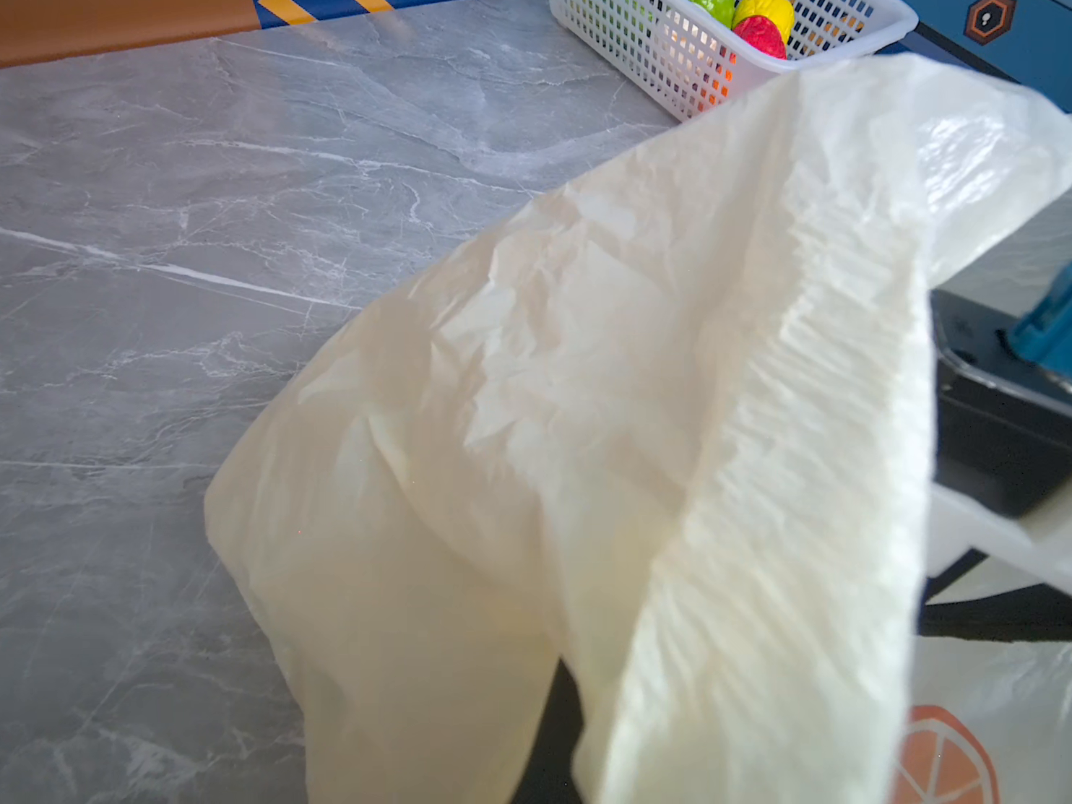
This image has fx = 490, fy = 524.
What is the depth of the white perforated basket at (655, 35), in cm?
48.6
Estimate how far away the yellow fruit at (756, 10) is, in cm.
51.5
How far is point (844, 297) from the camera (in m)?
0.061
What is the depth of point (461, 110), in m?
0.441
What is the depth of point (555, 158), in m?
0.431
